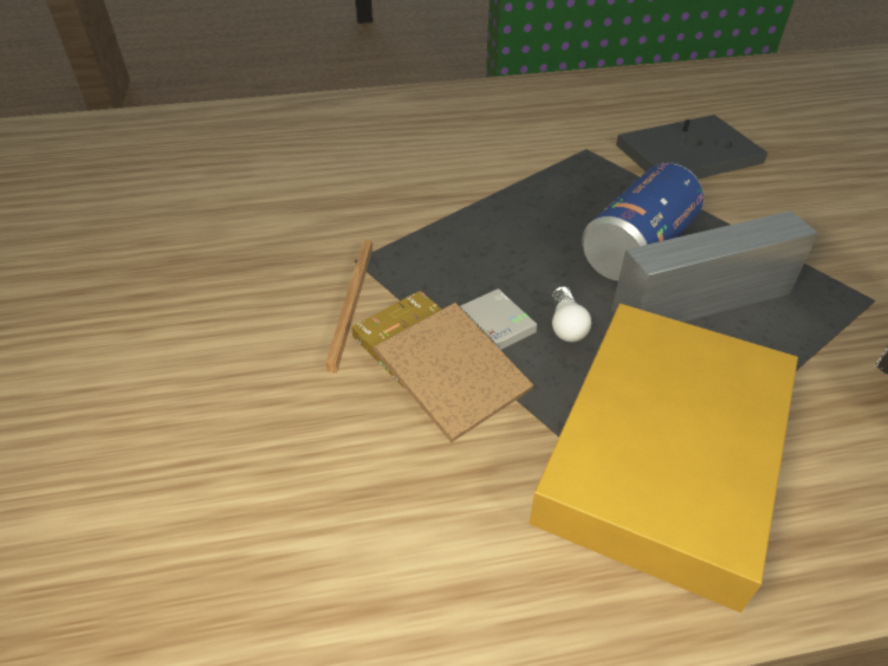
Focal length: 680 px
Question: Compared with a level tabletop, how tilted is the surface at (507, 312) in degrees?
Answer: 0

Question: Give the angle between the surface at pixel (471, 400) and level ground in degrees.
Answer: 11

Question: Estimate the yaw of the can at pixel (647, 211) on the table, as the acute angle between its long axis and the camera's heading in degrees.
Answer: 38

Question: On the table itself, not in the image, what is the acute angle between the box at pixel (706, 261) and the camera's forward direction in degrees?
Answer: 70

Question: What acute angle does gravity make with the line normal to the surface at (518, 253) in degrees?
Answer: 0

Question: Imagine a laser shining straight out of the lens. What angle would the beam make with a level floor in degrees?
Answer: 45

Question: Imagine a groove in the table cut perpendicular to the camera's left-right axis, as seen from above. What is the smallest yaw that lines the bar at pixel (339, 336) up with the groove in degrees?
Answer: 6

